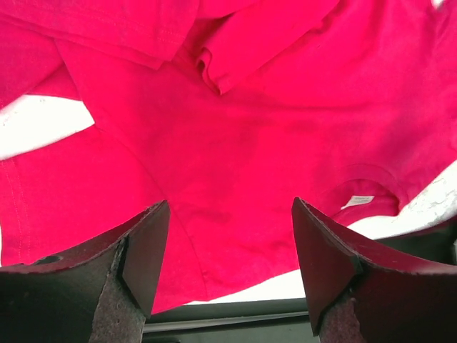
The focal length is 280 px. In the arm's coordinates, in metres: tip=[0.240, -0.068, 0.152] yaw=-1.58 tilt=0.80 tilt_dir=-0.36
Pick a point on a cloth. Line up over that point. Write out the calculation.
Cloth: at (330, 111)
Where the gripper would land: (184, 172)
Gap right in the image ≈ 0.173 m
Gap up in the image ≈ 0.064 m
Image right, in the arm's axes = (cos(yaw), sin(yaw)) = (cos(-1.58), sin(-1.58)) = (-0.009, -1.000)
Image up, in the arm's axes = (-sin(yaw), cos(yaw)) = (1.000, -0.009)
Move = gap right × image right + gap up × image up = 0.173 × (-0.009, -1.000) + 0.064 × (1.000, -0.009) = (0.062, -0.174) m
Target = tip + move = (0.240, -0.068) + (0.062, -0.174) = (0.302, -0.242) m
Length of the move = √(0.062² + (-0.174)²) = 0.185 m
Lined up before the move (within 0.02 m)? 0.185 ≥ 0.02, so no
